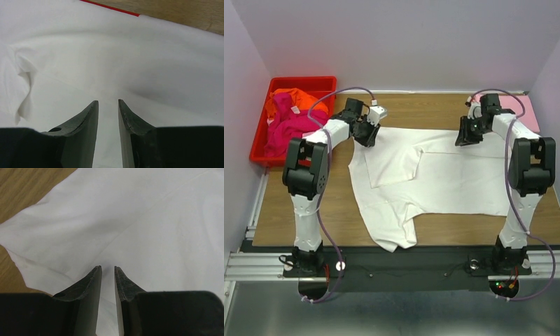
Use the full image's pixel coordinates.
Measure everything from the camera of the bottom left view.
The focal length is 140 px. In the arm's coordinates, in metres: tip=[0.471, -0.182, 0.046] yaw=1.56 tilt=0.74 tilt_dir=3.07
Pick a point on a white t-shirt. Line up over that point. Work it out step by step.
White t-shirt: pixel (140, 220)
Going straight down, the gripper lands at: (107, 264)
Error right in the picture ≈ 0.039 m
Error up in the picture ≈ 0.052 m
Picture right, in the arm's axes = (cos(yaw), sin(yaw)) = (cos(1.56), sin(1.56)) = (0.011, 1.000)
Picture up, in the arm's axes = (-sin(yaw), cos(yaw)) = (-1.000, 0.011)
Move = error right × picture right + error up × picture up = 0.039 × (0.011, 1.000) + 0.052 × (-1.000, 0.011) = (-0.052, 0.040) m
New position = tip + move = (0.471, -0.182) + (-0.052, 0.040) = (0.419, -0.142) m
Length of the move = √((-0.052)² + 0.040²) = 0.066 m
Lined up to begin with (within 0.02 m)? 0.066 ≥ 0.02, so no
